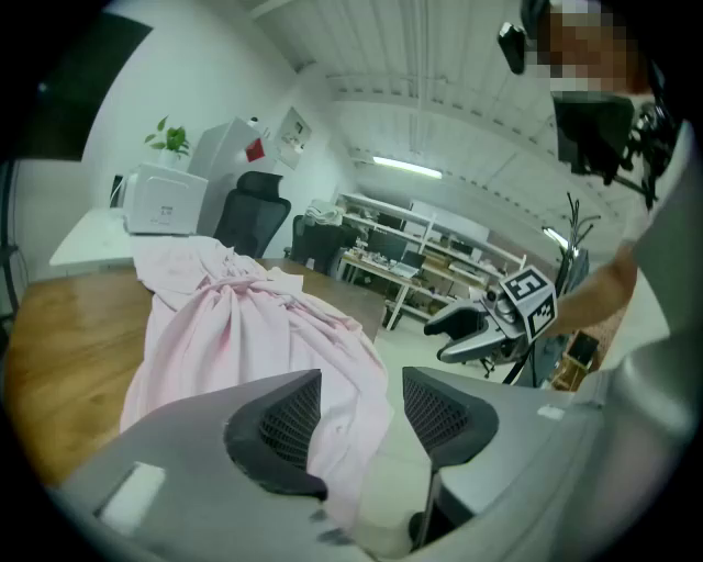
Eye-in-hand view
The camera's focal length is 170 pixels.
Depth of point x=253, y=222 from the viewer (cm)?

Around 83.2 cm

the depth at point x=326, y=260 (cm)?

Around 138.0 cm

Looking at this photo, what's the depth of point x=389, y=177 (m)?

Around 3.341 m

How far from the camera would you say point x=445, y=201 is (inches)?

Around 121.6 in

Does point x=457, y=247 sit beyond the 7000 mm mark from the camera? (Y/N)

N

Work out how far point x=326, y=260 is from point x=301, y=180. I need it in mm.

Around 1465 mm

